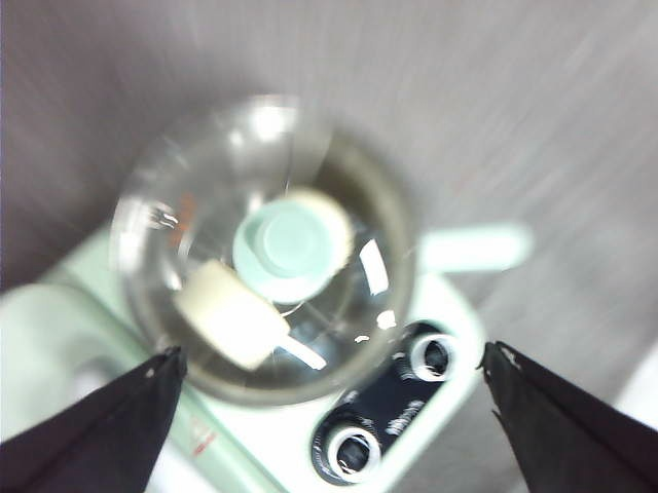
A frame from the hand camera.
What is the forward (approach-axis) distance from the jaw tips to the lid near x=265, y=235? Roughly 3.2 in ahead of the tips.
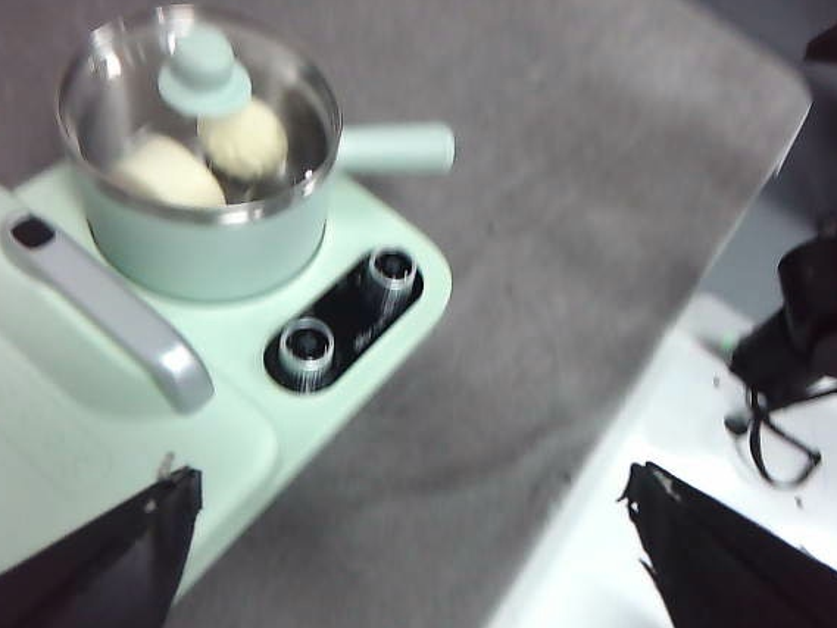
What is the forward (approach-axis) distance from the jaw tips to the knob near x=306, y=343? Roughly 10.7 in ahead of the tips.
